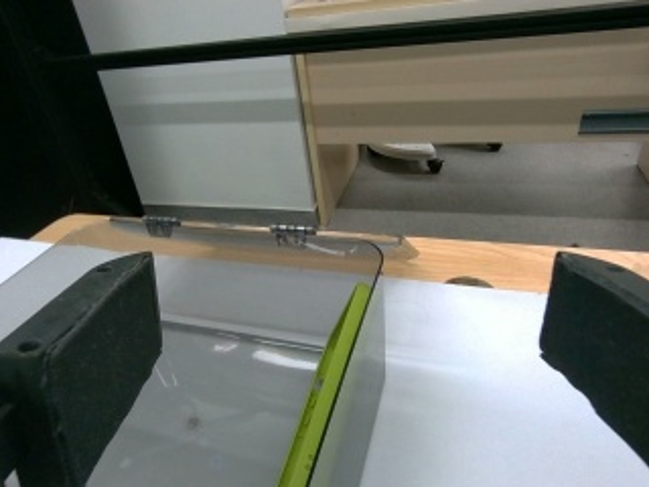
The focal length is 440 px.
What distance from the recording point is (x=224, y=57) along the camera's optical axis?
1.054 metres

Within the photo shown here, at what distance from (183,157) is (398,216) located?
2.720 feet

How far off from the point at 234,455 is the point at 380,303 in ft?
0.417

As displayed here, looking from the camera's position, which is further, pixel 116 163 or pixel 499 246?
pixel 116 163

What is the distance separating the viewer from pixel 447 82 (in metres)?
1.261

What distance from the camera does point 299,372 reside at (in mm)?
310

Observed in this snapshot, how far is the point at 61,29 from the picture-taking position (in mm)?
1272

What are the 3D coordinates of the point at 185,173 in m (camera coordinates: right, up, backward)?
(-0.528, 0.266, -1.657)

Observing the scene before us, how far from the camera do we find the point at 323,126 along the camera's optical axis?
1.449 metres

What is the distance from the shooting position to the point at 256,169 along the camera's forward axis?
61.77 inches

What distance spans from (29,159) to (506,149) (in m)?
1.906

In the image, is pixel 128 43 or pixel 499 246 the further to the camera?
pixel 128 43

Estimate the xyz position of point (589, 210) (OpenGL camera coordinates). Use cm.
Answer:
(91.6, 11.6, -154.7)

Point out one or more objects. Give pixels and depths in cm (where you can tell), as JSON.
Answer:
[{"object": "phone", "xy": [329, 404]}, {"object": "box wall", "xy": [187, 335], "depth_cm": 35.3}]

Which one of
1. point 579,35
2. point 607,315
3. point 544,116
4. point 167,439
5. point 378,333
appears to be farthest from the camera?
point 544,116

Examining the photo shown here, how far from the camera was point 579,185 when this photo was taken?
1688mm

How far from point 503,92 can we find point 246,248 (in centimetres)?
116.6

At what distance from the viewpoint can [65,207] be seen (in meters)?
1.535
